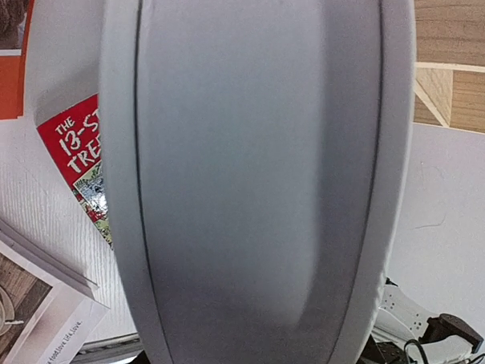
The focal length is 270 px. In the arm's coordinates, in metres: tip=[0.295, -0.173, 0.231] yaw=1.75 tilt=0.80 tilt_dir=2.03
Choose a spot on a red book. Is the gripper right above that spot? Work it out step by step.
Red book: pixel (70, 135)
Going straight down, the gripper lands at: (97, 184)
Error right in the picture ≈ -0.021 m
Error up in the picture ≈ 0.052 m
Picture right, in the arm's axes = (cos(yaw), sin(yaw)) = (cos(1.75), sin(1.75)) = (-0.178, 0.984)
Picture up, in the arm's axes = (-sin(yaw), cos(yaw)) = (-0.984, -0.178)
Move = error right * picture right + error up * picture up = -0.021 * (-0.178, 0.984) + 0.052 * (-0.984, -0.178) = (-0.047, -0.030) m
New position = tip + move = (0.295, -0.173) + (-0.047, -0.030) = (0.248, -0.203) m
Distance to move = sqrt((-0.047)^2 + (-0.030)^2) = 0.056 m
Lined up (within 0.02 m)? 0.056 >= 0.02, so no
